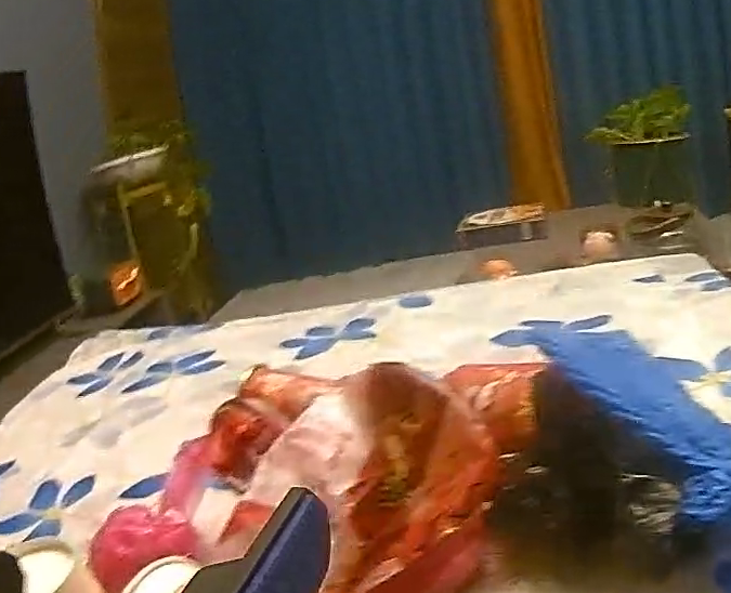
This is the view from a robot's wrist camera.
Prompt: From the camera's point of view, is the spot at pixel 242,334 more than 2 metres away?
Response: No

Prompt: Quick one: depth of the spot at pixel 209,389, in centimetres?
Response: Estimated at 62.1 centimetres.

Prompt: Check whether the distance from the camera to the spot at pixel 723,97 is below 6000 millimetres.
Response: Yes

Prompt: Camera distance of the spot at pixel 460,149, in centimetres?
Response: Looks like 334.9 centimetres.

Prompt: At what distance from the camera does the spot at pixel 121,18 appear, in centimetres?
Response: The camera is 298.8 centimetres from the spot at pixel 121,18.

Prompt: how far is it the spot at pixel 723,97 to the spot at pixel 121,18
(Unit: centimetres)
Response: approx 308.2 centimetres

